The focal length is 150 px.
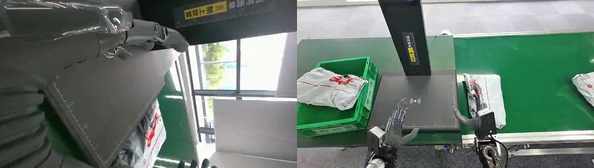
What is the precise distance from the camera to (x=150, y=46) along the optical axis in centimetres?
45.3

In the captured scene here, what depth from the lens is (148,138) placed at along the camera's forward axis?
0.46 metres

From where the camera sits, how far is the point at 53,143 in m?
0.23

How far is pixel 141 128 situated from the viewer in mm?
431
